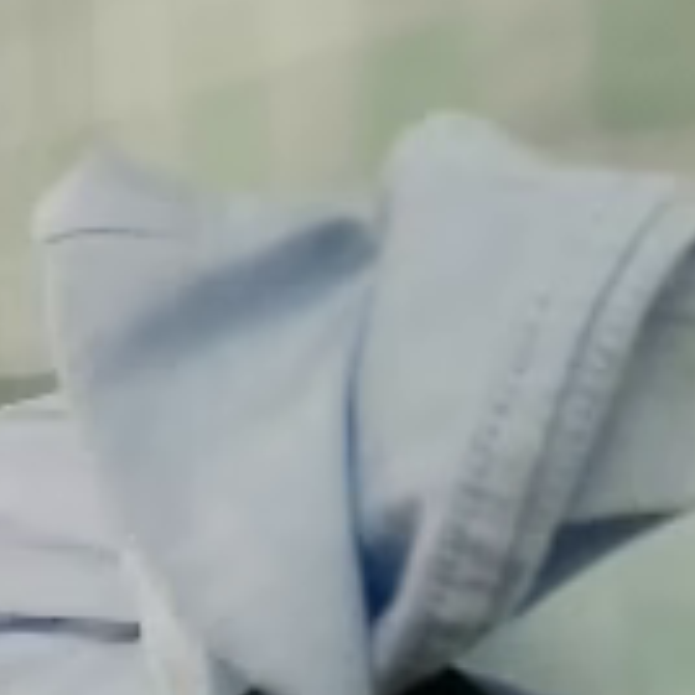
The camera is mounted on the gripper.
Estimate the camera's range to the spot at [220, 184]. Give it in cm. 38.0 centimeters
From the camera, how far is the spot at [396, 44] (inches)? 13.1 inches
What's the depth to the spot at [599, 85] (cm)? 29.2 centimeters
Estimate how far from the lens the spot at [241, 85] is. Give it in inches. 14.6 inches
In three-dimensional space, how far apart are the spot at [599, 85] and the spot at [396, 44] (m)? 0.065 meters
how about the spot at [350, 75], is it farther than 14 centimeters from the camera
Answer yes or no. yes
